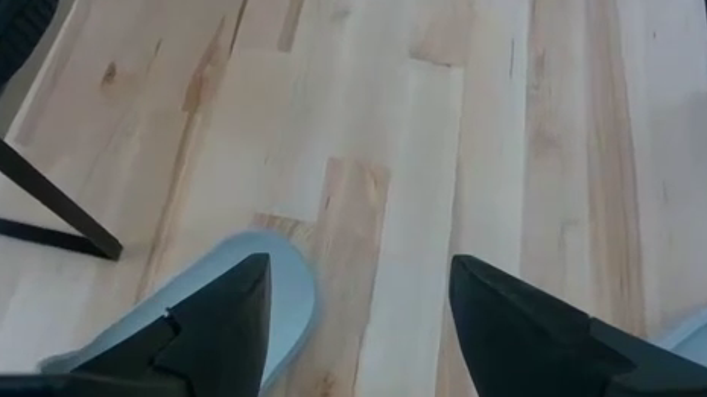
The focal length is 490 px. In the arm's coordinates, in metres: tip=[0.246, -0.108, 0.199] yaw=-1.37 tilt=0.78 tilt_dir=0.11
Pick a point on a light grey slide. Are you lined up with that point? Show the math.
Light grey slide: pixel (294, 295)
Where the gripper would land if lowered vertically: (306, 360)
Error right in the image ≈ -0.010 m
Error up in the image ≈ 0.032 m
Image right, in the arm's axes = (cos(yaw), sin(yaw)) = (cos(-1.37), sin(-1.37)) = (0.199, -0.980)
Image up, in the arm's axes = (-sin(yaw), cos(yaw)) = (0.980, 0.199)
Move = error right · image right + error up · image up = -0.010 · (0.199, -0.980) + 0.032 · (0.980, 0.199) = (0.029, 0.016) m
New position = tip + move = (0.246, -0.108) + (0.029, 0.016) = (0.275, -0.092) m
Length of the move = √(0.029² + 0.016²) = 0.033 m
Lined up (within 0.02 m)? 0.033 ≥ 0.02, so no
